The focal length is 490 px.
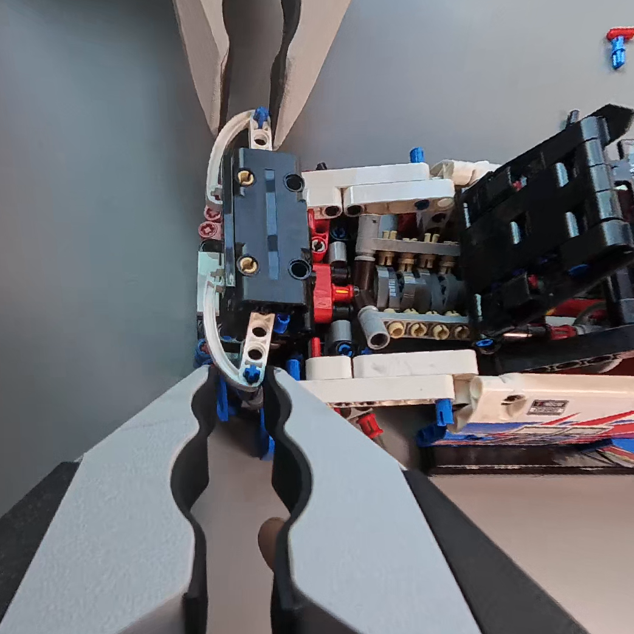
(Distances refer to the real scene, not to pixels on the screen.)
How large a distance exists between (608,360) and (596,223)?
43 mm

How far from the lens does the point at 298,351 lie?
0.562ft

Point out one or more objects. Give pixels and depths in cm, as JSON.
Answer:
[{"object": "car", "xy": [388, 383], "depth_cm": 16.0}]

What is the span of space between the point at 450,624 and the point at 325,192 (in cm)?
15.4

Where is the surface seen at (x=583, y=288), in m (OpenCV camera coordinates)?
(0.069, -0.004, 0.147)

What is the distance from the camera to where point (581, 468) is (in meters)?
0.20

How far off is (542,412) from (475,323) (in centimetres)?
3.6

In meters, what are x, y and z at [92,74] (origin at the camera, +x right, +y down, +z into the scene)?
(-0.105, -0.107, 0.238)

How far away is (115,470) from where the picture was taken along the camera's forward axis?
0.09 metres

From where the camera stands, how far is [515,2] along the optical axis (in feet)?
1.07

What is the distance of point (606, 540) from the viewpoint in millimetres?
200

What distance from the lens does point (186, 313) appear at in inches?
7.79

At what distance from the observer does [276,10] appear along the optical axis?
0.28 meters

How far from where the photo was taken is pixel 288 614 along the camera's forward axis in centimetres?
6.7
